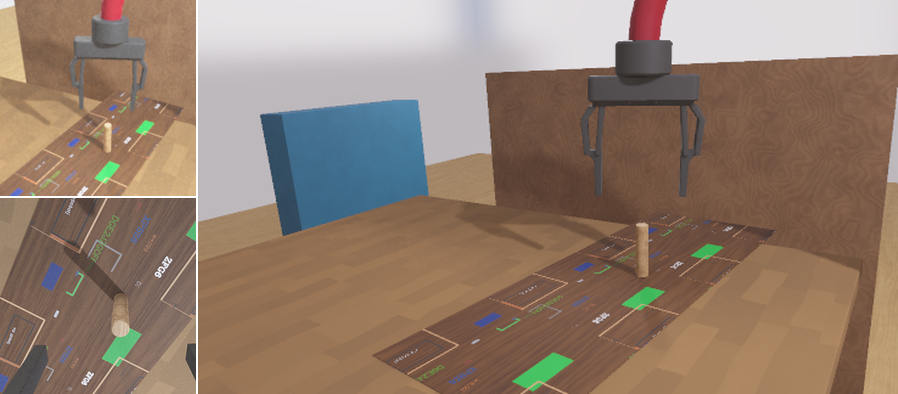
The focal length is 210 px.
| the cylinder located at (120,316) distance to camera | 0.207m |
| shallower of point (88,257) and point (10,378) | point (88,257) |
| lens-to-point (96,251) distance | 0.253m |
